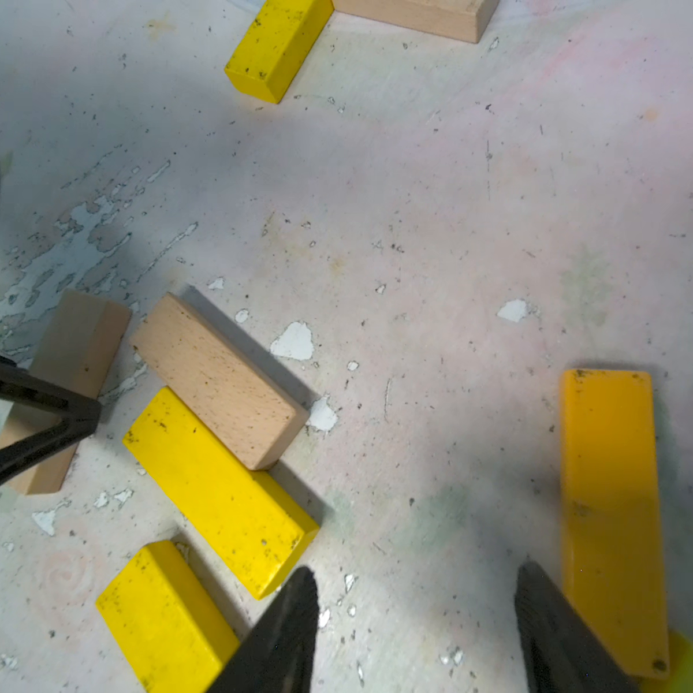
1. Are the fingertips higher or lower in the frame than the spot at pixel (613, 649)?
higher
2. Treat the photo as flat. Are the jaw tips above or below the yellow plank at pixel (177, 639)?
above
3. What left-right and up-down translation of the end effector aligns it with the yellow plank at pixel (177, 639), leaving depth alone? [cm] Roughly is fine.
9 centimetres to the left / 7 centimetres down
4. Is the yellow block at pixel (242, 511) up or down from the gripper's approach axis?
down
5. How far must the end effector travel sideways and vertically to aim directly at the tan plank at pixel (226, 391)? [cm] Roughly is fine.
8 centimetres to the left / 0 centimetres up
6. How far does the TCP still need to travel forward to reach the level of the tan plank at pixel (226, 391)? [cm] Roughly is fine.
roughly 8 centimetres
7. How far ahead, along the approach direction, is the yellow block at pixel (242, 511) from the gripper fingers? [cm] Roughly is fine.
roughly 5 centimetres
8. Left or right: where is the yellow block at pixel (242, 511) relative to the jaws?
left
